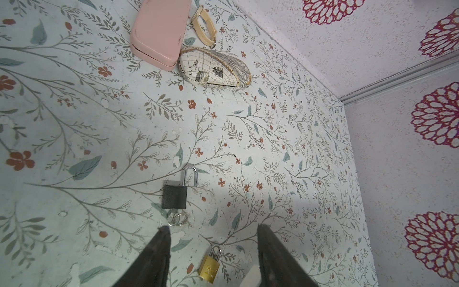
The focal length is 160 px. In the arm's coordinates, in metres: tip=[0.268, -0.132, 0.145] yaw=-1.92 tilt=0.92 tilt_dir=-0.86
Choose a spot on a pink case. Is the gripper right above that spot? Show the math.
Pink case: at (160, 25)
Going straight down, the gripper lands at: (154, 213)
Error right in the picture ≈ -0.026 m (measured in the arm's xy plane; from this camera angle, the point appears right of the landing spot)
Error up in the picture ≈ 0.250 m
Picture right, in the arm's axes = (cos(yaw), sin(yaw)) = (cos(-1.92), sin(-1.92)) = (-0.342, -0.940)
Picture up, in the arm's axes = (-sin(yaw), cos(yaw)) = (0.940, -0.342)
Move = error right × picture right + error up × picture up = -0.026 × (-0.342, -0.940) + 0.250 × (0.940, -0.342) = (0.244, -0.061) m
Target = tip + move = (0.268, -0.132) + (0.244, -0.061) = (0.512, -0.193) m
Distance to move = √(0.244² + (-0.061)²) = 0.252 m
Lined up (within 0.02 m)? 0.252 ≥ 0.02, so no
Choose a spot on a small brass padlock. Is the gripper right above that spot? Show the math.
Small brass padlock: at (211, 265)
Going straight down, the gripper lands at: (154, 213)
Error right in the picture ≈ 0.079 m
Error up in the picture ≈ -0.066 m
Picture right, in the arm's axes = (cos(yaw), sin(yaw)) = (cos(-1.92), sin(-1.92)) = (-0.342, -0.940)
Picture up, in the arm's axes = (-sin(yaw), cos(yaw)) = (0.940, -0.342)
Move = error right × picture right + error up × picture up = 0.079 × (-0.342, -0.940) + (-0.066) × (0.940, -0.342) = (-0.089, -0.052) m
Target = tip + move = (0.268, -0.132) + (-0.089, -0.052) = (0.179, -0.184) m
Distance to move = √((-0.089)² + (-0.052)²) = 0.103 m
Lined up (within 0.02 m)? 0.103 ≥ 0.02, so no
